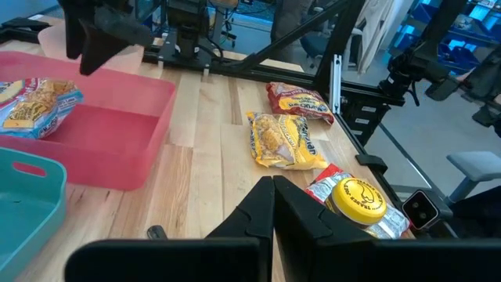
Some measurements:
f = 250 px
where's the yellow-lidded jar from the tool tip, lateral vertical and depth
Answer: right 84 mm, down 71 mm and forward 102 mm
